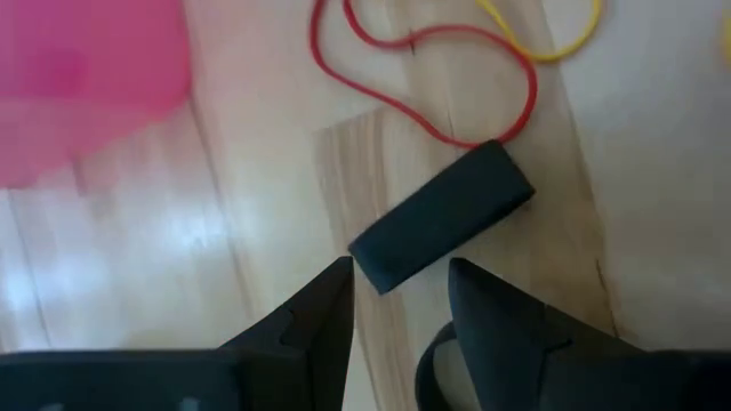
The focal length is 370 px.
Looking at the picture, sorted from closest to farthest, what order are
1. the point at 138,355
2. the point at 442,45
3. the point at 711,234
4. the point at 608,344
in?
the point at 138,355, the point at 608,344, the point at 711,234, the point at 442,45

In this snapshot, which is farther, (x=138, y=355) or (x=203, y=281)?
(x=203, y=281)

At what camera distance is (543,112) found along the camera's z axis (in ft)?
0.342

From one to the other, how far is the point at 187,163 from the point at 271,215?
0.181 feet

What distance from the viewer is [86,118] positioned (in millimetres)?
147

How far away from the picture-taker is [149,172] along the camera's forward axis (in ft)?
0.624

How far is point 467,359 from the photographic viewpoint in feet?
0.300

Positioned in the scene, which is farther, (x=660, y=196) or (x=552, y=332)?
(x=660, y=196)

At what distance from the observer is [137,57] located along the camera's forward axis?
0.465 ft

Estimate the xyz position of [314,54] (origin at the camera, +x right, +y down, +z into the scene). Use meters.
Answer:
(-0.020, -0.057, 0.136)

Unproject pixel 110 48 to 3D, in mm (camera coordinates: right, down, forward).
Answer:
(-92, -57, 131)

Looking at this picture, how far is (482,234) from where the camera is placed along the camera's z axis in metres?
0.116

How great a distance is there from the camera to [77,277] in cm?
23.8

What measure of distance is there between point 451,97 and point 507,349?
76 millimetres

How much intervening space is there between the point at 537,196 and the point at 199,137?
0.145m

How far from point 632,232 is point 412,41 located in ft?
0.278

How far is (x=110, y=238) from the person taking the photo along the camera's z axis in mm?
214
